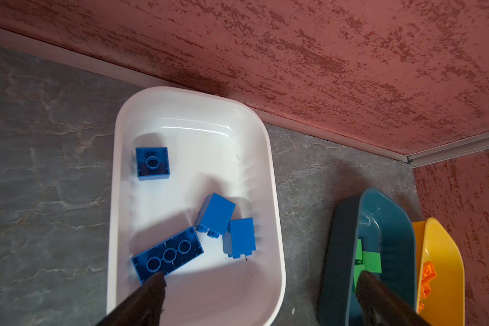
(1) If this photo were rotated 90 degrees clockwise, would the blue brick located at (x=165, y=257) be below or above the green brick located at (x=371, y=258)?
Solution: Above
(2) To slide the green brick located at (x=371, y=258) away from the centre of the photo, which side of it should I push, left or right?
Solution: Left
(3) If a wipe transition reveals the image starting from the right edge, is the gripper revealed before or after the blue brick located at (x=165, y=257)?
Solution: Before
